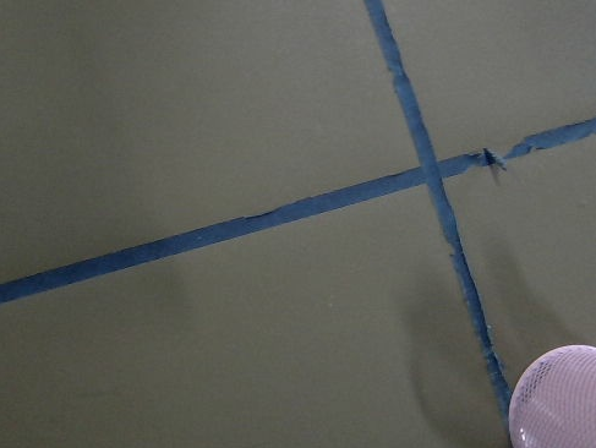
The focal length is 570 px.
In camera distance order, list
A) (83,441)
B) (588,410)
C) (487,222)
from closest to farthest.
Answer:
(588,410) < (83,441) < (487,222)

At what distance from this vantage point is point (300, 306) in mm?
308

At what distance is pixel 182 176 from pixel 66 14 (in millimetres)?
111

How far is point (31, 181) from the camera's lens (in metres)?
0.30

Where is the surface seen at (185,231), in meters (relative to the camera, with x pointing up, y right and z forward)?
(-0.004, -0.061, 0.306)

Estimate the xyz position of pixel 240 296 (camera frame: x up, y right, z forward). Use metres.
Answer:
(-0.039, -0.031, 0.305)

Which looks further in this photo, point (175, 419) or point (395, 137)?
point (395, 137)

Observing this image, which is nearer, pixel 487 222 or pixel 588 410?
pixel 588 410

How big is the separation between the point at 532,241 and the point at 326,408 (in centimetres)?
14.8

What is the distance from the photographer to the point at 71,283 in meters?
0.30

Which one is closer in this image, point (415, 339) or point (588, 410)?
point (588, 410)

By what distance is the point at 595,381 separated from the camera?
0.27 meters

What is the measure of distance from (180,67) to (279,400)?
18.9cm

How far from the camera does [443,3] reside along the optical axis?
1.089ft

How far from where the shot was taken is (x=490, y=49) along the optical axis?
0.33 metres

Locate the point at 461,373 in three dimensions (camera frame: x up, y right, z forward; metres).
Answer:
(-0.082, 0.090, 0.313)

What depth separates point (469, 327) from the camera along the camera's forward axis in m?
0.32

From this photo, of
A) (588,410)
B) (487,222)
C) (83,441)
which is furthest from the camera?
(487,222)

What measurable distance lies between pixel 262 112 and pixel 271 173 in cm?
3.5

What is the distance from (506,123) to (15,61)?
27.5 cm

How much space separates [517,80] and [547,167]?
0.176 feet

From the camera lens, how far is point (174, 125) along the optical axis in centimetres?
31.0

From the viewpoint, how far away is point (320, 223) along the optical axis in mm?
313
